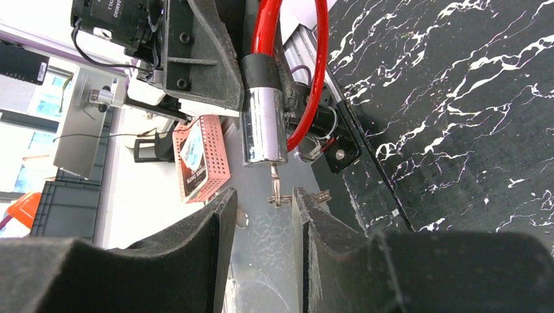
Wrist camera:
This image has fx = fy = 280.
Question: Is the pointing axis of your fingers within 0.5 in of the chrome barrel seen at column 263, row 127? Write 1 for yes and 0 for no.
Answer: 0

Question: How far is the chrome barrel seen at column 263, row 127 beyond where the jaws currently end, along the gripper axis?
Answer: 24 mm.

